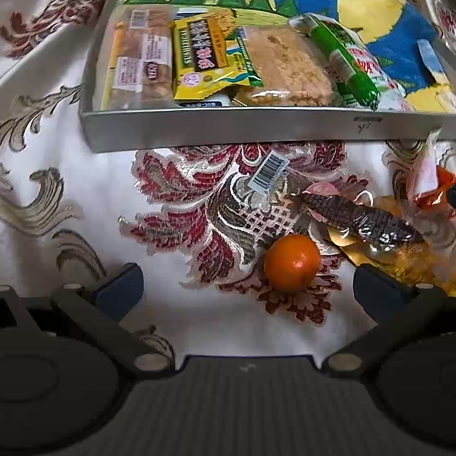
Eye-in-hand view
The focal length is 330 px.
The width of the small orange is 3.2cm.
